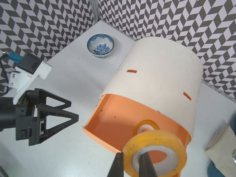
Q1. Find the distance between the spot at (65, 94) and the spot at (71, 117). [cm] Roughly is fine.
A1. 24cm

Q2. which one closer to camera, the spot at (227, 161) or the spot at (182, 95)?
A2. the spot at (182, 95)

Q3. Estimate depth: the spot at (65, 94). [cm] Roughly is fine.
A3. 46cm

